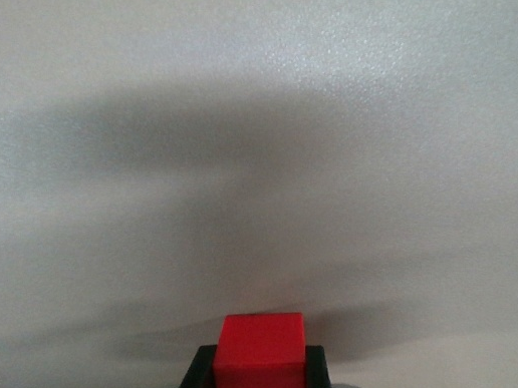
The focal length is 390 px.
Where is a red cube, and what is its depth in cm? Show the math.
Position in the image: (260, 356)
Endpoints: (215, 377), (304, 372)
Span in the image = sqrt((304 - 215)^2 + (377 - 372)^2) = 89 px
Actual span ≈ 3.2 cm
Depth = focal length * actual span / span in the image = 390 * 3.2 / 89 = 14.0 cm
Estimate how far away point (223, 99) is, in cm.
14.6
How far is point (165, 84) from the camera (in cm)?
14.5
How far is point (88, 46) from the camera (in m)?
0.140
